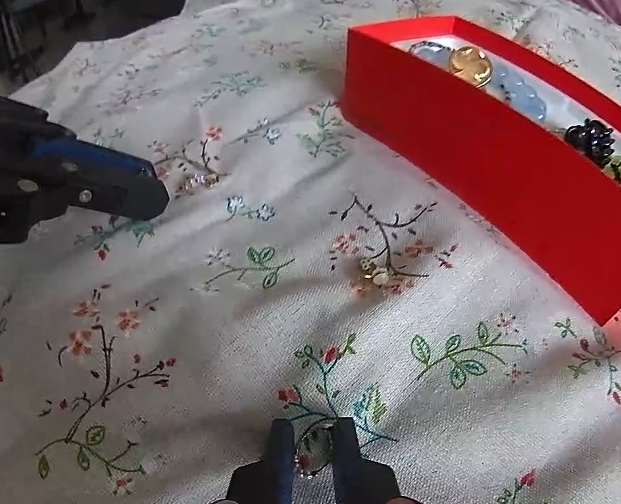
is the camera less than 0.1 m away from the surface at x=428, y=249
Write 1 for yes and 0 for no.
0
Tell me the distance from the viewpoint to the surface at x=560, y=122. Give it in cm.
17.9 cm
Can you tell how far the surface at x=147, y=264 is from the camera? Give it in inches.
6.3 in
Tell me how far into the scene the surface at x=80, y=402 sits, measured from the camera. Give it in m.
0.116 m
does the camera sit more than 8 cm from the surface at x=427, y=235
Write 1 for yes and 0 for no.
1
